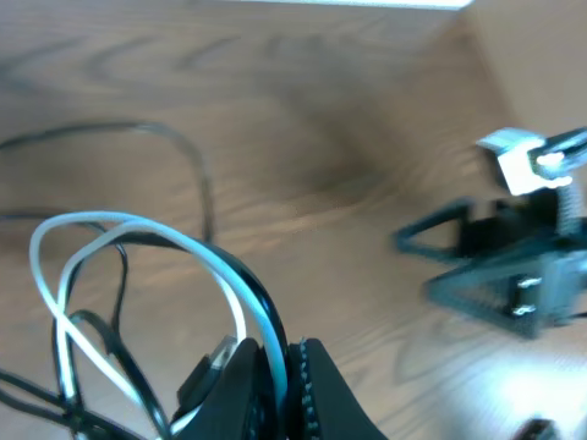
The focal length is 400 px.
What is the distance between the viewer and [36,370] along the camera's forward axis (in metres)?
0.324

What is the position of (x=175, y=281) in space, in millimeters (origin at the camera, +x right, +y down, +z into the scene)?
(-121, 63, 403)

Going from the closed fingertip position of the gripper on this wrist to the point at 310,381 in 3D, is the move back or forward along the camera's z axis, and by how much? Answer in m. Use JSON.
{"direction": "back", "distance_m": 0.023}

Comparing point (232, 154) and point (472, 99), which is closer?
point (232, 154)

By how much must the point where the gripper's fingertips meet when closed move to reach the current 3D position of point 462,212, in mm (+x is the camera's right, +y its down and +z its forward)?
(149, -41, 251)

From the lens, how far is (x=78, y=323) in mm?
350

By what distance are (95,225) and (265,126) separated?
0.804ft

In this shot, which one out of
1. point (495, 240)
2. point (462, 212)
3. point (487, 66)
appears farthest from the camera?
point (487, 66)

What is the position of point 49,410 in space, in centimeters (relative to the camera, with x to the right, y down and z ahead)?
(-20.3, 15.8, 32.1)

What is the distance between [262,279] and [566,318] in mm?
285

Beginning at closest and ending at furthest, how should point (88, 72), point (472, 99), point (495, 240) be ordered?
point (495, 240)
point (88, 72)
point (472, 99)

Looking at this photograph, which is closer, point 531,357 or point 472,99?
point 531,357

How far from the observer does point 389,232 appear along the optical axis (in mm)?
572

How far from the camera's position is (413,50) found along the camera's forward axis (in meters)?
0.744

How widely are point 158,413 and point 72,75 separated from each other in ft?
1.163

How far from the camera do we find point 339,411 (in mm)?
63

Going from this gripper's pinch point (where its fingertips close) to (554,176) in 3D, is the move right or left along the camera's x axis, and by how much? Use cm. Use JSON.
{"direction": "right", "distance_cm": 18.2}

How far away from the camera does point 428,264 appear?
0.592m

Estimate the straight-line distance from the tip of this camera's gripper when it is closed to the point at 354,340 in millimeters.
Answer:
418

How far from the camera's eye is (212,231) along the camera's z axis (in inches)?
17.32

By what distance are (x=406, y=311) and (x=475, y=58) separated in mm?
605

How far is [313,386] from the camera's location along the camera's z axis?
2.78 inches

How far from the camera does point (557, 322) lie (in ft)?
0.897

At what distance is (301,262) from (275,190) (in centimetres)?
9.5

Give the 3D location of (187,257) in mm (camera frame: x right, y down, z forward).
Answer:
(-112, 39, 417)

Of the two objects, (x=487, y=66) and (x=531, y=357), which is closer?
(x=531, y=357)

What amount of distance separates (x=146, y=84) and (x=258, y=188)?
0.580ft
